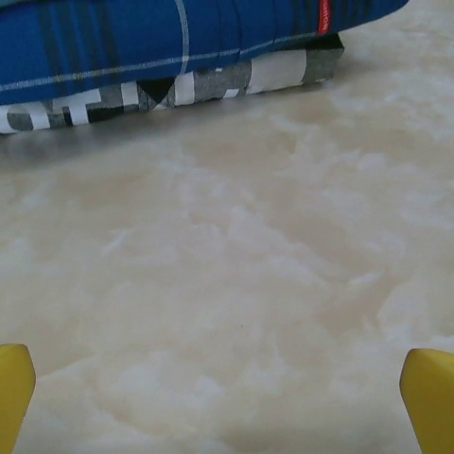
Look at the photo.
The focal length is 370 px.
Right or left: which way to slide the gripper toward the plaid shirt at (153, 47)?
left
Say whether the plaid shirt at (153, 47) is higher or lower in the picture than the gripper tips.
higher
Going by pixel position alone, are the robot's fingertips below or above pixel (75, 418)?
above
